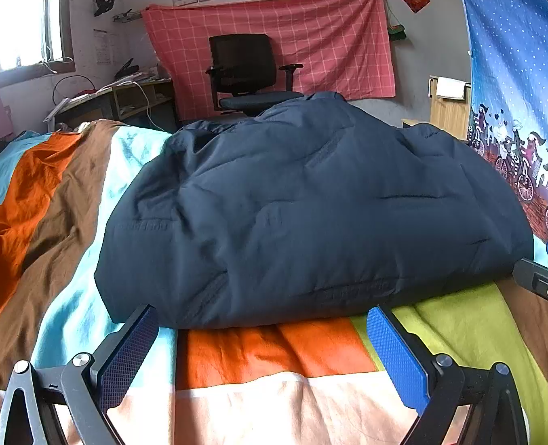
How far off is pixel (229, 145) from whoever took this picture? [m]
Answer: 0.230 meters
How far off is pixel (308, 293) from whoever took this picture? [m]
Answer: 0.162 meters
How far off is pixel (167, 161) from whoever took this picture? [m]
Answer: 0.242 meters
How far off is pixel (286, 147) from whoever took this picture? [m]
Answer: 0.210 meters
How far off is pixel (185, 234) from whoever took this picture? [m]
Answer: 0.184 meters
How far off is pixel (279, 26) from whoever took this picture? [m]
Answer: 1.411 meters
